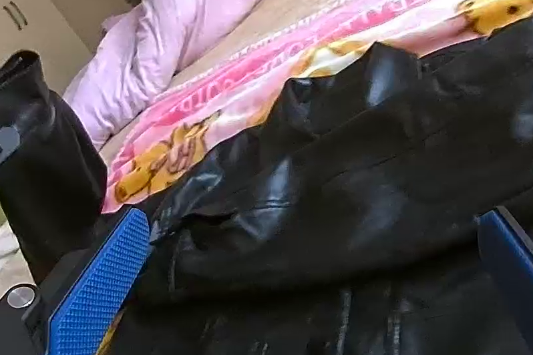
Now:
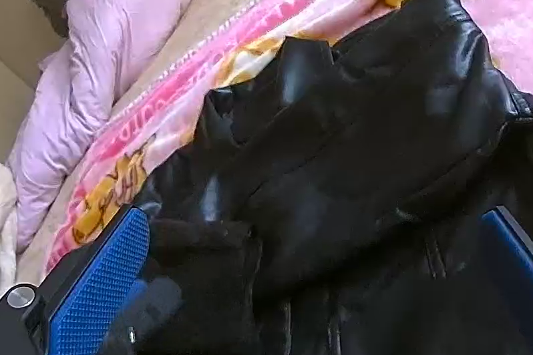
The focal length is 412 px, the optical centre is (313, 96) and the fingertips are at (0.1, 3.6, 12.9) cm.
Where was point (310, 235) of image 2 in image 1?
[382, 229]
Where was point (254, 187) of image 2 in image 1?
[329, 176]
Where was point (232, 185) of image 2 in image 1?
[306, 171]
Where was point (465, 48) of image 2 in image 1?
out of view
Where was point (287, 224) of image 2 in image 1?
[359, 216]
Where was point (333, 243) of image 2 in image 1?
[404, 240]
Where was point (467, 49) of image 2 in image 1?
out of view
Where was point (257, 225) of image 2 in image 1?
[328, 212]
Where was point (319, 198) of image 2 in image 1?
[396, 197]
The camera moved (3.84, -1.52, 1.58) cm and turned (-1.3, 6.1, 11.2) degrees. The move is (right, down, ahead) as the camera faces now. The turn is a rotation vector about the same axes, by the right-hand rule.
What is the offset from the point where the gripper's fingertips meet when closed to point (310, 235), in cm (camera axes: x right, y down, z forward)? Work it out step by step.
In image 1: (382, 229)
Lens distortion: too large to triangulate
Depth by eye: about 26.8 cm
Right of the camera: about -0.2 cm
Down from the camera: about 9.4 cm
Offset = (right, down, depth) - fingertips = (-0.2, 9.4, 26.8) - (0.1, 3.6, 12.9) = (-0.3, 5.8, 13.9) cm
Would the fingertips close on that exact spot? no
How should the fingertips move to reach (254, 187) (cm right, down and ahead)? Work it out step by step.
In image 1: (329, 176)
Lens distortion: small
Without the rotation = (329, 176) rotated by (1.3, -6.1, -11.2) degrees = (300, 166)
Shift in x = 300 - 254 = 46 px
Pixels from centre = 300 - 313 = -13 px
Depth = (focal length * move right - pixels from centre * move ahead) / shift = (412 * 3.84 - (-13) * 1.58) / 46 = (1582.08 - (-20.54)) / 46 = 1602.62 / 46 = 34.8 cm
Right of the camera: about -5.1 cm
Down from the camera: about 7.9 cm
Offset = (right, down, depth) - fingertips = (-5.1, 7.9, 34.8) - (0.1, 3.6, 12.9) = (-5.2, 4.3, 21.9) cm
Would the fingertips close on that exact spot? no
